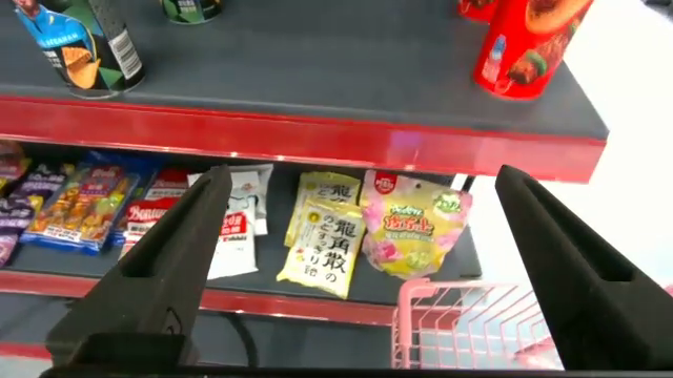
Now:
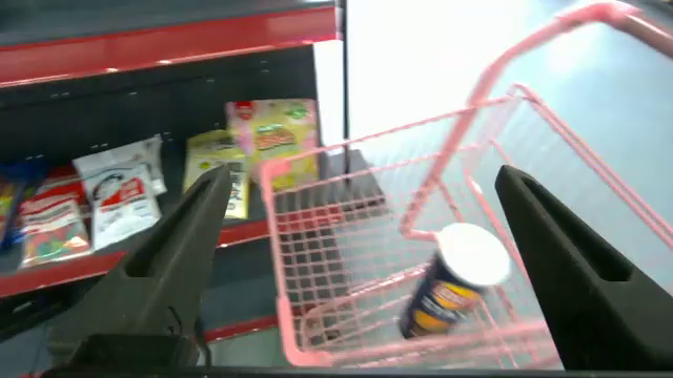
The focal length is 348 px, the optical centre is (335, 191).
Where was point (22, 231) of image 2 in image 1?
[123, 236]
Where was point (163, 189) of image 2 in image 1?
[264, 232]
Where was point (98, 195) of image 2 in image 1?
hidden
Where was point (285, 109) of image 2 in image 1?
[433, 196]
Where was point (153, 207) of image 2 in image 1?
[251, 251]
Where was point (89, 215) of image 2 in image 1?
hidden
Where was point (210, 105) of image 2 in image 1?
hidden
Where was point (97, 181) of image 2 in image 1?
hidden
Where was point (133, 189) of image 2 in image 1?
[235, 225]
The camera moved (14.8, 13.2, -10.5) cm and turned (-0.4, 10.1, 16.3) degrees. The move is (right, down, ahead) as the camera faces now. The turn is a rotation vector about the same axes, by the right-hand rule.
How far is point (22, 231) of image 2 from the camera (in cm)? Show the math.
Same point in image 1: (123, 236)
Lens distortion: small
With the camera's turn undone = (123, 236) rotated by (0.4, -10.1, -16.3) degrees = (54, 314)
Disparity in y = 314 − 231 = 83 px
Pixels from centre = 314 − 191 = 123 px
Depth = (focal length × move down − pixels from centre × move ahead) / disparity = (348 × 13.2 − 123 × (-10.5)) / 83 = (4593.6 − (-1291.5)) / 83 = 5885.1 / 83 = 70.9 cm
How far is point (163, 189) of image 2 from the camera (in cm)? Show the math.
Same point in image 1: (264, 232)
Lens distortion: small
With the camera's turn undone = (264, 232) rotated by (0.4, -10.1, -16.3) degrees = (213, 260)
Disparity in y = 260 − 189 = 71 px
Pixels from centre = 260 − 191 = 69 px
Depth = (focal length × move down − pixels from centre × move ahead) / disparity = (348 × 13.2 − 69 × (-10.5)) / 71 = (4593.6 − (-724.5)) / 71 = 5318.1 / 71 = 74.9 cm
